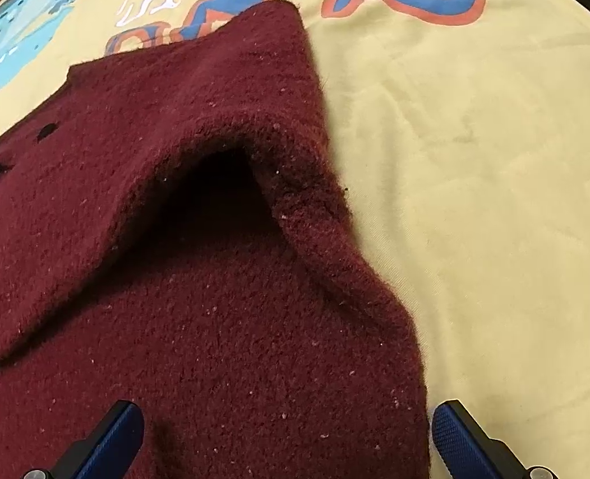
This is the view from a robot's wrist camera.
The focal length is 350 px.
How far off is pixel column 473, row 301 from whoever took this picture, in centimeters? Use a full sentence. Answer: The range from the camera to pixel column 473, row 301 is 11.9cm.
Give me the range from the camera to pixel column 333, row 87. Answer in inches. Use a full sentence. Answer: Pixel column 333, row 87 lies at roughly 7.0in from the camera.
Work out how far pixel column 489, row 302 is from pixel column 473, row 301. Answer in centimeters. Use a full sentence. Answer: The distance from pixel column 489, row 302 to pixel column 473, row 301 is 0.7cm.
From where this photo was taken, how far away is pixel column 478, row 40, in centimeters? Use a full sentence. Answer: Pixel column 478, row 40 has a depth from the camera of 19.0cm.
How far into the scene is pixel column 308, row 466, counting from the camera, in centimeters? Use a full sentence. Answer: The range from the camera to pixel column 308, row 466 is 9.8cm.
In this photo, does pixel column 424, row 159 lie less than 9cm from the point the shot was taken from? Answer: no
